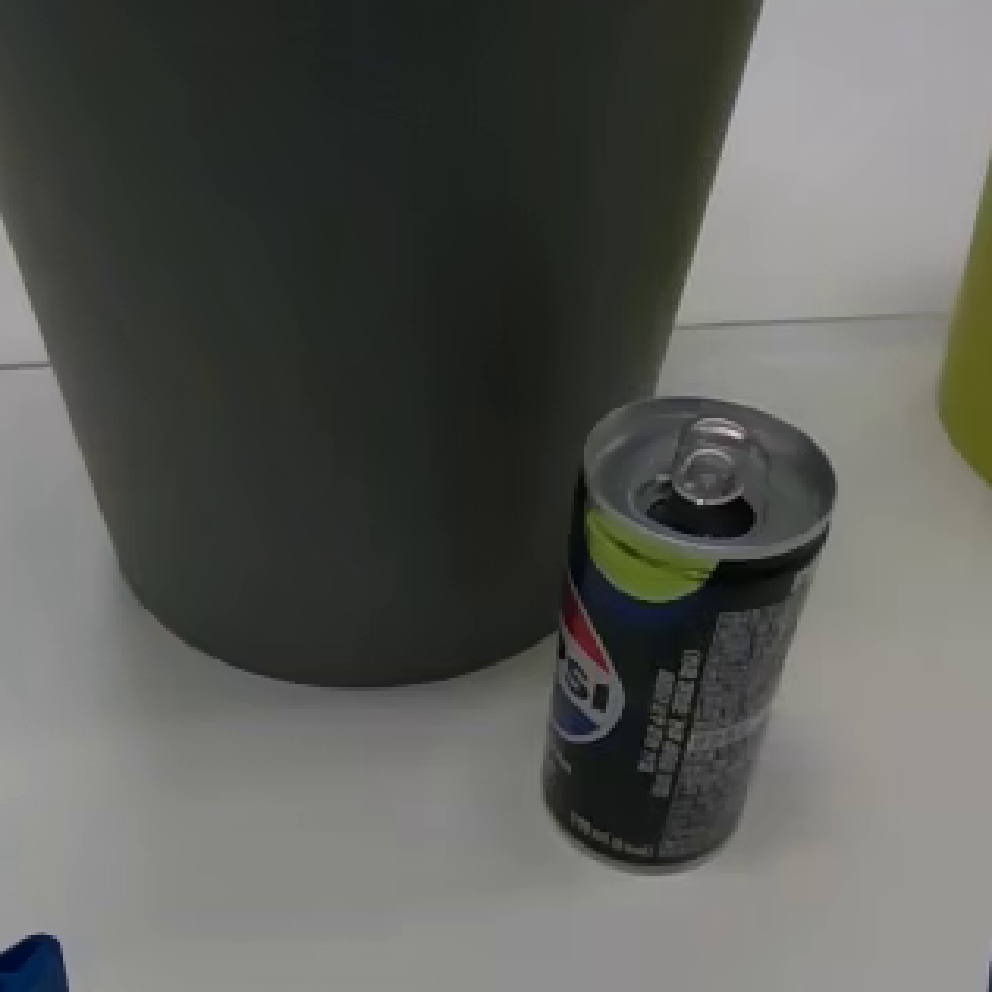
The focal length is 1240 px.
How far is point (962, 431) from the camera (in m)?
0.439
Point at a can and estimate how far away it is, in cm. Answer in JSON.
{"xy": [682, 673], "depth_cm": 25.4}
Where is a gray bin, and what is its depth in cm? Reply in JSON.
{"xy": [359, 136], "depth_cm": 22.1}
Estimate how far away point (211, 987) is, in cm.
27.3
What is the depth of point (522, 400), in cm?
28.3
